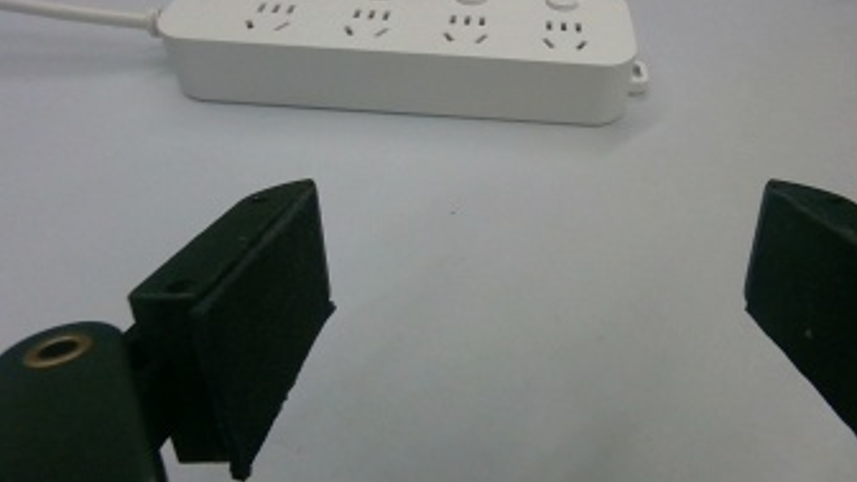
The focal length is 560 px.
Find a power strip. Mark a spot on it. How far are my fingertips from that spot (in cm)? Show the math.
Where the fingertips would meet: at (549, 247), depth ≈ 11.2 cm
Power strip: at (284, 36), depth ≈ 23.0 cm
Forward = object depth − fingertip depth = 23.0 − 11.2 = 11.8 cm
Right of the fingertips ≈ -10.0 cm
Down from the fingertips ≈ -8.6 cm
Total distance = √(forward² + right² + down²) = √(11.8² + (-10.0)² + (-8.6)²) = 17.7 cm
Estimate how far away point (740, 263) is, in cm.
20.1
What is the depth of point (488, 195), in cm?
21.9
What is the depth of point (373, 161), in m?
0.229
